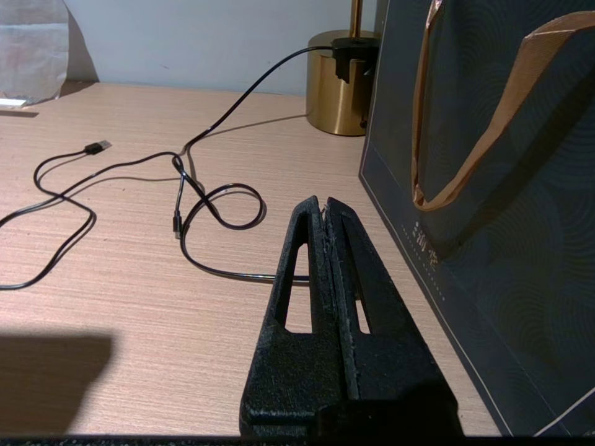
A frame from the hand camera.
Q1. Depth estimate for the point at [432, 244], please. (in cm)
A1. 33.2 cm.

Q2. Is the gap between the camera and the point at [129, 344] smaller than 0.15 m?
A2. Nope.

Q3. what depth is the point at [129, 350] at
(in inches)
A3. 12.1 in.

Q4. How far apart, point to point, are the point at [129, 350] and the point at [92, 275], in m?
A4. 0.091 m.

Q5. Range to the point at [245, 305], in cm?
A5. 34.2 cm.

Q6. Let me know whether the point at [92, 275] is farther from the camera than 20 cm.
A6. Yep.

